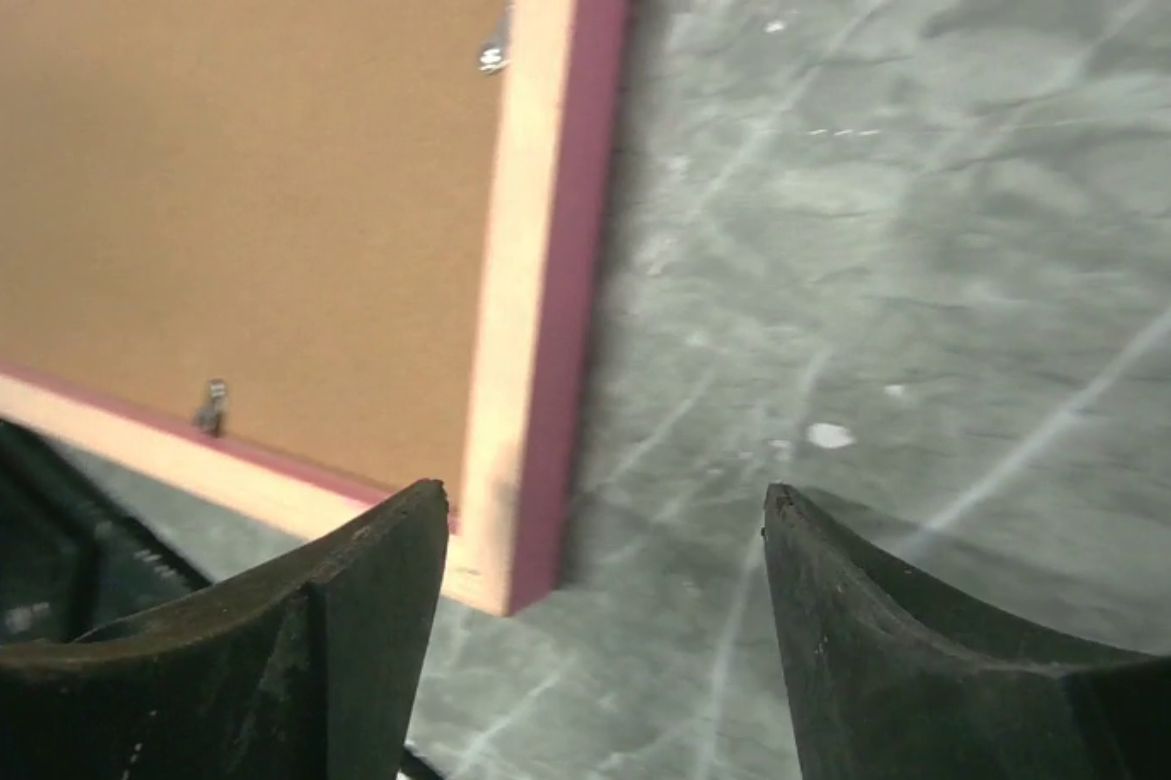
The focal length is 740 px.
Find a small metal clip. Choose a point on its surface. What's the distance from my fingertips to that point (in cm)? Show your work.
Where the fingertips would meet: at (602, 499), depth ≈ 14.9 cm
Small metal clip: at (212, 410), depth ≈ 22.3 cm
Forward = object depth - fingertip depth = 22.3 - 14.9 = 7.4 cm
Right of the fingertips ≈ -12.1 cm
Down from the fingertips ≈ -1.7 cm
Total distance = sqrt(forward^2 + right^2 + down^2) = sqrt(7.4^2 + (-12.1)^2 + (-1.7)^2) = 14.3 cm
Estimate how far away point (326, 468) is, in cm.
20.2
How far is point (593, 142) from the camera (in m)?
0.158
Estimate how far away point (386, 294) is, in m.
0.187
